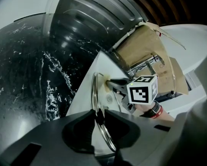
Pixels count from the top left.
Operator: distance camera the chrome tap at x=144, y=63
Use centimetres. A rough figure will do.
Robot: About 27 centimetres.
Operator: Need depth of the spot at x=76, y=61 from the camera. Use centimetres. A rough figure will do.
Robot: About 10 centimetres.
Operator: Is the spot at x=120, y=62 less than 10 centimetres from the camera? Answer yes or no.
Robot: No.
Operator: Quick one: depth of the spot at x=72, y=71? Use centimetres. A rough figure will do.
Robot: About 9 centimetres.
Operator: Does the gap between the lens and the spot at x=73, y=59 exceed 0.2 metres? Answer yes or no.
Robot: No.
